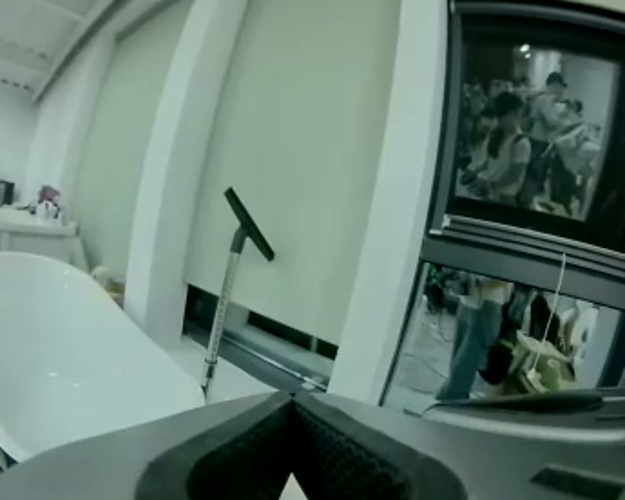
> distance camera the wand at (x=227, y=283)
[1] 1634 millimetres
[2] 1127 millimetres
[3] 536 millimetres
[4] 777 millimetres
4
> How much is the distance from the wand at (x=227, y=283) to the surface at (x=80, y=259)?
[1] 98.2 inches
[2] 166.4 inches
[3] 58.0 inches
3
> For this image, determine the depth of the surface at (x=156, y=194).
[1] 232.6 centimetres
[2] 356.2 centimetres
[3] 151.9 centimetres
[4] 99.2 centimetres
4
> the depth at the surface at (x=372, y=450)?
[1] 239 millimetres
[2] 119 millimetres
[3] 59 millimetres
3
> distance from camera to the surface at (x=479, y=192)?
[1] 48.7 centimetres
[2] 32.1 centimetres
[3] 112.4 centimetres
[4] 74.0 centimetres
4
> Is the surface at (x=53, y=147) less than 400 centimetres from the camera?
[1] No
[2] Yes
2
